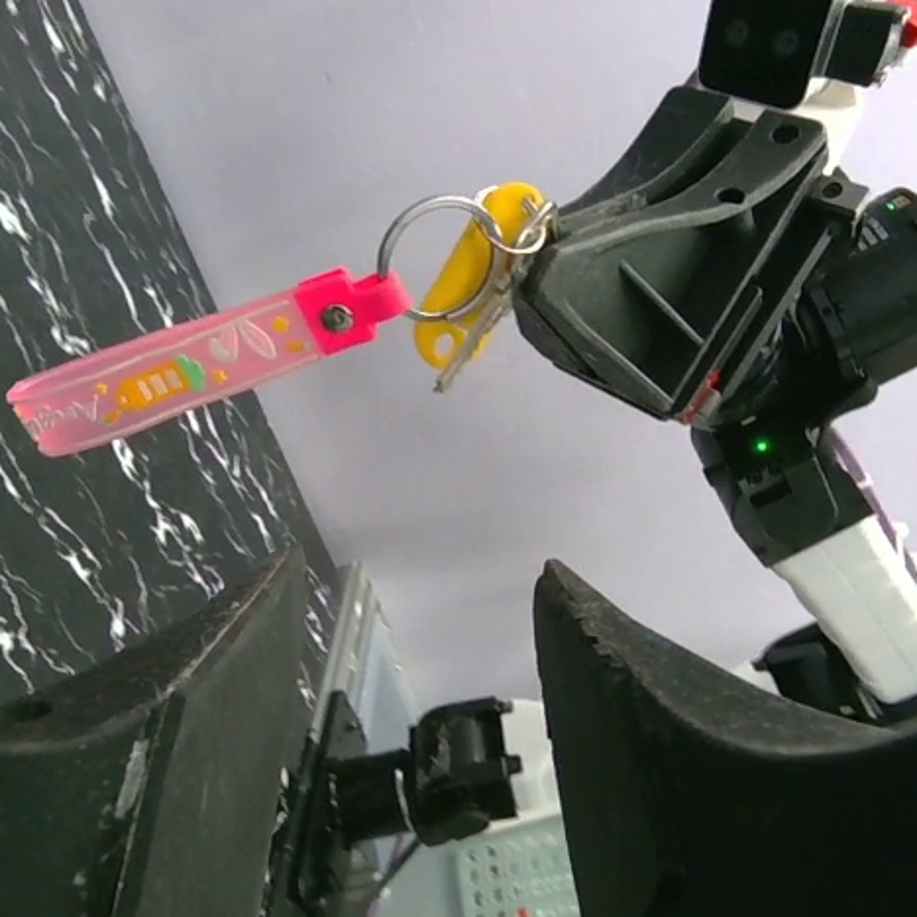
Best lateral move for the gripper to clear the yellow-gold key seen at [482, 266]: left.
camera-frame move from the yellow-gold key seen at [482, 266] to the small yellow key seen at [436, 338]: 0.010 meters left, 0.016 meters down and 0.006 meters forward
